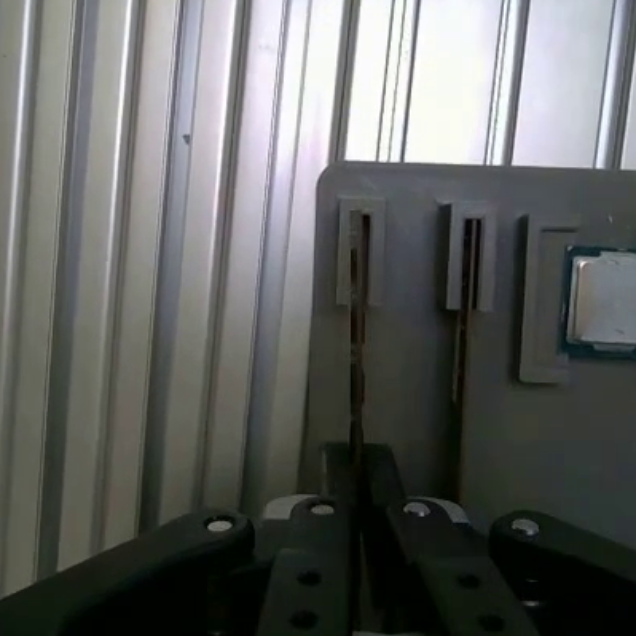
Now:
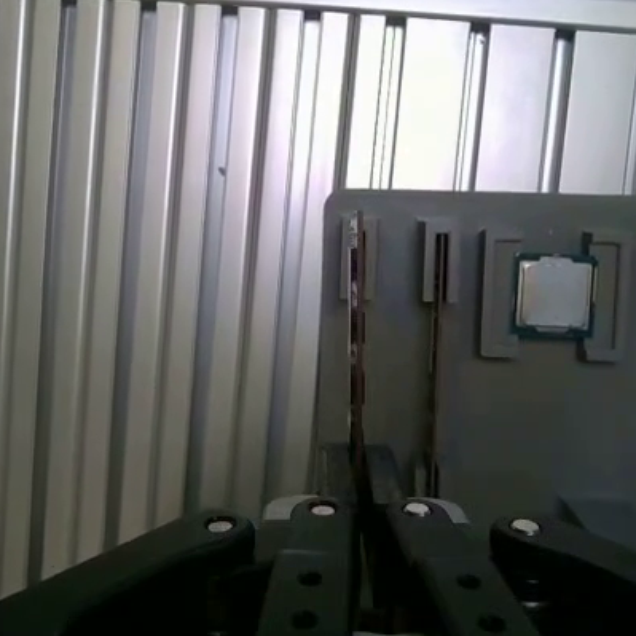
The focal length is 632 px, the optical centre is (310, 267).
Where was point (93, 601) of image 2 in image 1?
on the gripper
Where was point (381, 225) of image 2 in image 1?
[391, 208]
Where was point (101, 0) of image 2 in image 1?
out of view
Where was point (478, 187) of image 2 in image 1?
[518, 158]
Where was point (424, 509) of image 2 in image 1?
on the gripper
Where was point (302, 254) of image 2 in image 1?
[288, 244]
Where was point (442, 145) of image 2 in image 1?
[470, 106]
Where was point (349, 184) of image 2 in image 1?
[350, 153]
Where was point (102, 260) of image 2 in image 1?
[34, 252]
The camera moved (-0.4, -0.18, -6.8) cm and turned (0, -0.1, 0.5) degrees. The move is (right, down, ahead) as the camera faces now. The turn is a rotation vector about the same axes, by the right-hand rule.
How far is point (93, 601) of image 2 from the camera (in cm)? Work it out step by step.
Match in image 1: it moves with the camera, so can't triangulate
Depth ≈ 8.2 cm
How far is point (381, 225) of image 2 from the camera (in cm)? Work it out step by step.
Match in image 1: (391, 208)
Lens distortion: small
With the camera's turn undone = (391, 208) rotated by (0, 0.1, -0.5) degrees = (392, 207)
Parallax in y = 207 - 225 = -18 px
Pixels from centre = 207 - 267 = -60 px
Depth = (focal length × move down - pixels from centre × move ahead) / parallax = (632 × (-0.18) - (-60) × (-6.8)) / (-18) = (-113.76 - 408) / (-18) = -521.76 / (-18) = 29.0 cm
